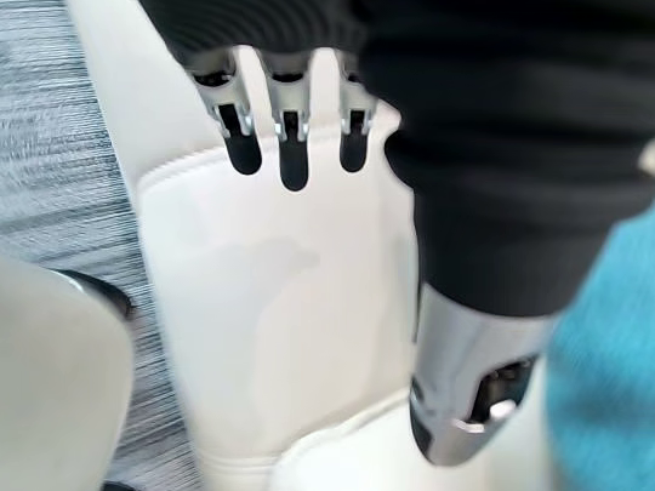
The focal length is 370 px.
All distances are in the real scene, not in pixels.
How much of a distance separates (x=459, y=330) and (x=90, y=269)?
1.895 ft

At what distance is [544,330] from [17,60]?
693 millimetres

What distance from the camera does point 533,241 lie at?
0.175 ft

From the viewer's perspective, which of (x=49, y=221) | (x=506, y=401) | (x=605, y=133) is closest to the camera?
(x=605, y=133)

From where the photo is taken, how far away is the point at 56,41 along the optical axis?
20.62 inches

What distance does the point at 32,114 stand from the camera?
50.4cm

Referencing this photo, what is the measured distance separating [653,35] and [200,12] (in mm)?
67

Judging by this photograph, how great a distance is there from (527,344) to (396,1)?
0.188ft

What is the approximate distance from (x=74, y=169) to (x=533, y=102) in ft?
2.023

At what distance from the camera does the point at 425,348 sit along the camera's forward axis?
7.2 cm

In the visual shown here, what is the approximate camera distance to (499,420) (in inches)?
2.85

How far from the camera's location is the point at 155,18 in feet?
0.231

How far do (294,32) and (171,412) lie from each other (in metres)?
0.607

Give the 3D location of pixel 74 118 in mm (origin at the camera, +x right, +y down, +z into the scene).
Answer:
(-361, -182, 525)

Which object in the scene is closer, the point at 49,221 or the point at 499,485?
the point at 499,485

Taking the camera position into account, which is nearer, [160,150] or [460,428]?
[460,428]

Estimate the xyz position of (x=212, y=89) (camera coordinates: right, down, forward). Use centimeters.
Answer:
(-3.9, -5.3, 12.4)

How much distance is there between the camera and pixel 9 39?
0.500 meters

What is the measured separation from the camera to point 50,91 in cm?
51.6

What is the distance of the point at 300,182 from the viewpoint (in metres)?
0.176

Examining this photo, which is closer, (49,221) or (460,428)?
(460,428)

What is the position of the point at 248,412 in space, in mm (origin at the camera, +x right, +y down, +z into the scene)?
(-49, 104, 228)

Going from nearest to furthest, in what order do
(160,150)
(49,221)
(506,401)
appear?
(506,401), (160,150), (49,221)
